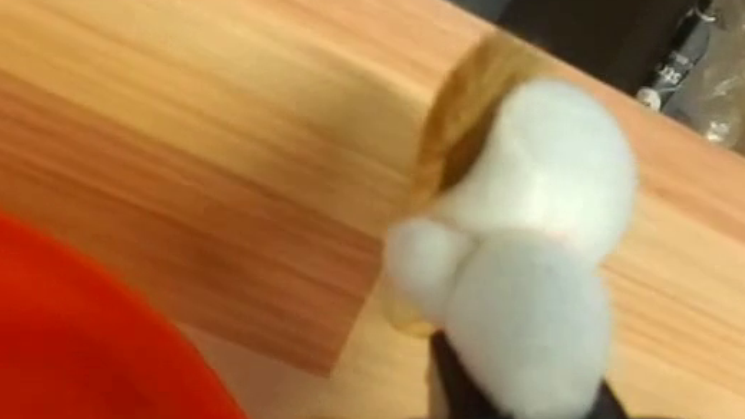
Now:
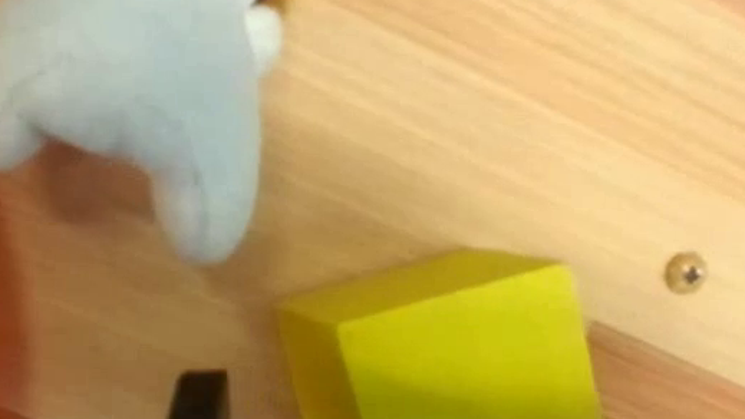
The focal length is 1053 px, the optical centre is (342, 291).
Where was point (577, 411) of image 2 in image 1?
out of view
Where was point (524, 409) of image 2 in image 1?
out of view
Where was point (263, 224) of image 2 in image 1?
out of view
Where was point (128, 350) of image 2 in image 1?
out of view
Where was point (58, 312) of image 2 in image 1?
out of view
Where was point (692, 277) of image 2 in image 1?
out of view
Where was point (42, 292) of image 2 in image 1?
out of view
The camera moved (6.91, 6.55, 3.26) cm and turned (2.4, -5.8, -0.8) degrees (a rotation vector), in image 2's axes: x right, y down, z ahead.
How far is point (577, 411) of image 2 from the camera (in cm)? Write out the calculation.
In image 1: out of view, so can't triangulate
Estimated depth ≈ 17.5 cm
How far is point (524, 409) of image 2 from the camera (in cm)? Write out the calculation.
In image 1: out of view, so can't triangulate
Estimated depth ≈ 17.4 cm
